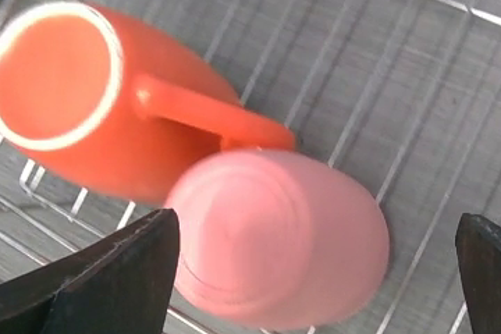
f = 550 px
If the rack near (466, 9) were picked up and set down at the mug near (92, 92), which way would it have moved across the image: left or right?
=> left
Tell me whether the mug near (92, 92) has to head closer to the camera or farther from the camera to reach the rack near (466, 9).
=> farther
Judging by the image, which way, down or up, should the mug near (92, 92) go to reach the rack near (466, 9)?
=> up
